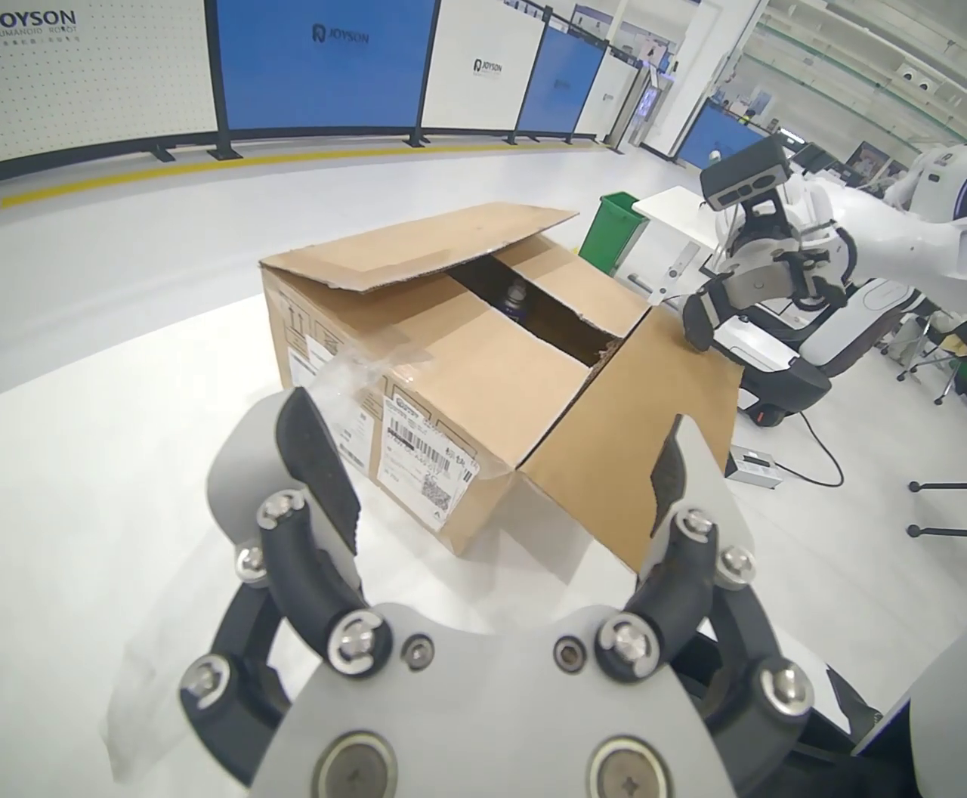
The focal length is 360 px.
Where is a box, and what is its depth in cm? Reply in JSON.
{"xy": [458, 400], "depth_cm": 22.6}
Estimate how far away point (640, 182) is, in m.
4.508
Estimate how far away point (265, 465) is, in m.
0.083
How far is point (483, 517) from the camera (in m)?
0.263
